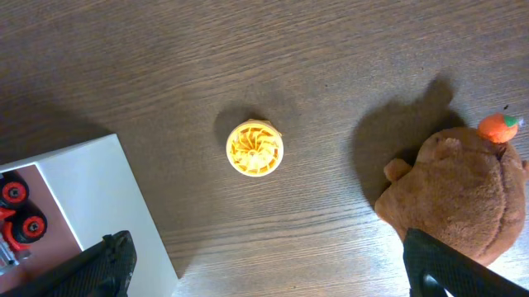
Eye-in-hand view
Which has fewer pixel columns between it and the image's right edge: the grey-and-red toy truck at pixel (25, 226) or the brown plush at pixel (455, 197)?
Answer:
the brown plush
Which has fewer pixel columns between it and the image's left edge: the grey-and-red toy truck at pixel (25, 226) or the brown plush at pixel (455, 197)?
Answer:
the grey-and-red toy truck
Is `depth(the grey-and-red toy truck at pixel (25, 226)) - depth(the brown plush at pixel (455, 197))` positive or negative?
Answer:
positive
